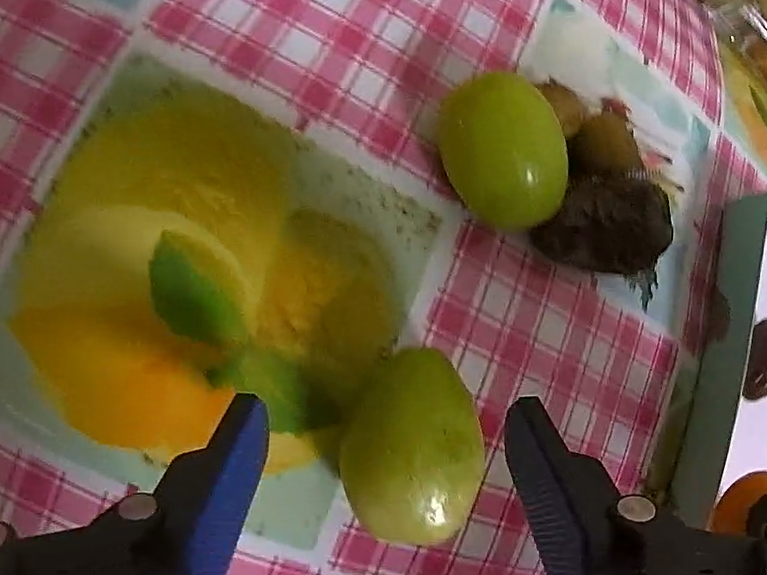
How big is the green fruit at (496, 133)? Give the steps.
Actual span ~ 4.9 cm
Edge pixels: (475, 78), (534, 226)
Apparent span = sqrt((534 - 475)**2 + (226 - 78)**2) = 159 px
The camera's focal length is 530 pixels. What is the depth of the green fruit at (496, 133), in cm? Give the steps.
Distance from the camera = focal length * actual span / apparent span = 530 * 4.9 / 159 = 16.3 cm
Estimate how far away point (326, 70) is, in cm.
16.5
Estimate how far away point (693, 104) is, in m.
0.236
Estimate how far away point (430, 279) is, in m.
0.169
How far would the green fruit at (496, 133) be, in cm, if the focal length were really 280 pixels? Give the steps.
Distance from the camera = focal length * actual span / apparent span = 280 * 4.9 / 159 = 8.6 cm
